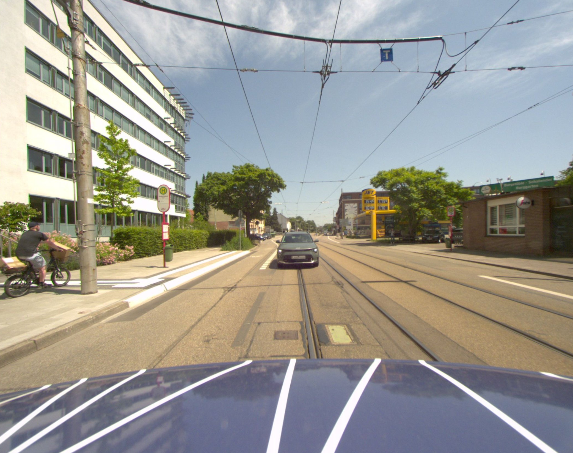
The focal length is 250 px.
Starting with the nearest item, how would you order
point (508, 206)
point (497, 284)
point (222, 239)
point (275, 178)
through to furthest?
point (497, 284) → point (508, 206) → point (275, 178) → point (222, 239)

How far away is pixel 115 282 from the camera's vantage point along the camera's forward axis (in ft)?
28.0

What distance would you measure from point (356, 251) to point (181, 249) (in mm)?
14409

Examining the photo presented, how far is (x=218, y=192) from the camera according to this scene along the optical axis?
86.2 ft

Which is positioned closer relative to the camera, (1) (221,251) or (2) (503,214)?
(2) (503,214)

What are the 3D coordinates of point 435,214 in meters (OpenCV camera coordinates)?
(18.77, -1.52, 30.97)

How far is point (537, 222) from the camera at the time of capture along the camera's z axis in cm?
1235

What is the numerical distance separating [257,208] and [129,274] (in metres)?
21.4

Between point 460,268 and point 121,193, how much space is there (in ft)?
59.3

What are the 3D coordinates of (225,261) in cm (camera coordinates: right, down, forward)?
(-346, 199, 1411)

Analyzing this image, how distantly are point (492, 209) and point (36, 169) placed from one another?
103 ft

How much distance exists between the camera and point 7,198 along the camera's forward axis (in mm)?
15203

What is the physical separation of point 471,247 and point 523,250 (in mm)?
3923

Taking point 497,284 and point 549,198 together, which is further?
point 549,198

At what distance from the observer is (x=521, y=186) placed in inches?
557

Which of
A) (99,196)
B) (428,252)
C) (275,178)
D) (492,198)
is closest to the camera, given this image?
(492,198)

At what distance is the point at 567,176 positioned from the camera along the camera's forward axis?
55.6m

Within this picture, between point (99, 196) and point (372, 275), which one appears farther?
point (99, 196)

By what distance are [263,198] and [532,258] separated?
2258 cm

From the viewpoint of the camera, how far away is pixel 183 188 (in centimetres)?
3905

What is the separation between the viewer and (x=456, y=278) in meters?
9.02

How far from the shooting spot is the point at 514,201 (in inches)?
548

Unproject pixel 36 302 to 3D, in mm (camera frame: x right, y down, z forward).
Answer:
(-6055, 1847, 6191)
